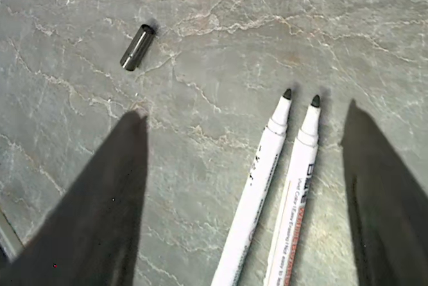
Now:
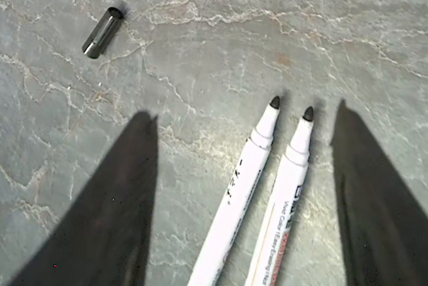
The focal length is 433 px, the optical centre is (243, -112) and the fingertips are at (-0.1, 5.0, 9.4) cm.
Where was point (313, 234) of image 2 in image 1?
[325, 209]
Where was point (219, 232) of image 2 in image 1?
[243, 214]
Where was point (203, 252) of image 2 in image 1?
[230, 234]
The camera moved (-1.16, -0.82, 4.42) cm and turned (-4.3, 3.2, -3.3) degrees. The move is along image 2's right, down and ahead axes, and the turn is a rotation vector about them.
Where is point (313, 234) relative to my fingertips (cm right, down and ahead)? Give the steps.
In image 1: (325, 209)
Lens distortion: small
Corrected for the turn = (325, 209) rotated by (4.3, -3.2, 3.3) degrees = (280, 162)
Shift in y = 162 − 234 = -72 px
Pixels from centre = 162 − (-112) = 274 px
Depth = (focal length × move down − pixels from centre × move ahead) / shift = (433 × (-0.82) − 274 × 4.42) / (-72) = (-355.06 − 1211.08) / (-72) = -1566.14 / (-72) = 21.8 cm
Right of the camera ≈ 3.5 cm
Down from the camera ≈ 16.4 cm
Offset = (right, down, depth) − fingertips = (3.5, 16.4, 21.8) − (-0.1, 5.0, 9.4) = (3.6, 11.4, 12.4) cm
Would the fingertips close on that exact spot? no
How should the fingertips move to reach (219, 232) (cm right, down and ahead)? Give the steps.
In image 1: (243, 214)
Lens distortion: small
Corrected for the turn = (243, 214) rotated by (4.3, -3.2, 3.3) degrees = (202, 165)
Shift in y = 165 − 232 = -67 px
Pixels from centre = 165 − (-112) = 277 px
Depth = (focal length × move down − pixels from centre × move ahead) / shift = (433 × (-0.82) − 277 × 4.42) / (-67) = (-355.06 − 1224.34) / (-67) = -1579.4 / (-67) = 23.6 cm
Right of the camera ≈ -1.4 cm
Down from the camera ≈ 17.6 cm
Offset = (right, down, depth) − fingertips = (-1.4, 17.6, 23.6) − (-0.1, 5.0, 9.4) = (-1.3, 12.6, 14.2) cm
Would the fingertips close on that exact spot? no
